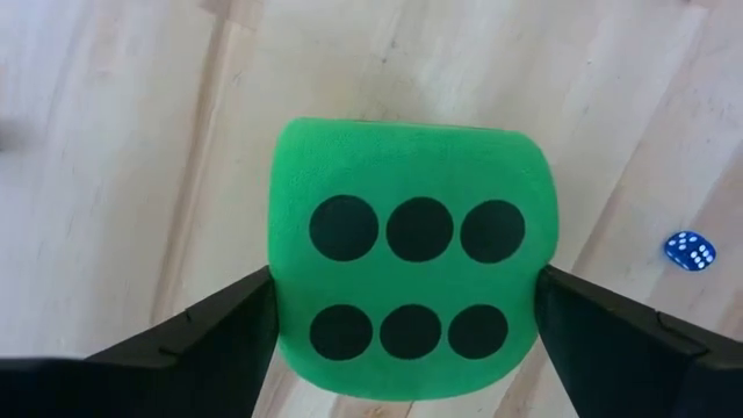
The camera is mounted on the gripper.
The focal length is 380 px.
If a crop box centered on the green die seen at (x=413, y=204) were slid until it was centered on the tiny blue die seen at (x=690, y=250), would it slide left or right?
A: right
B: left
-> A: right
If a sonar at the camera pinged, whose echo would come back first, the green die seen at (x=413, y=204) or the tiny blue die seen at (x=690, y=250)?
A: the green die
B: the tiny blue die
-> A: the green die
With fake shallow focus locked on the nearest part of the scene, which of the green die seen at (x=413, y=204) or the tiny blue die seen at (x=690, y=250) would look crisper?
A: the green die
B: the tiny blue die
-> A: the green die
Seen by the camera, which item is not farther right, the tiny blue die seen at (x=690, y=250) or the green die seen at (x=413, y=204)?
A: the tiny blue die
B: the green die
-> B: the green die
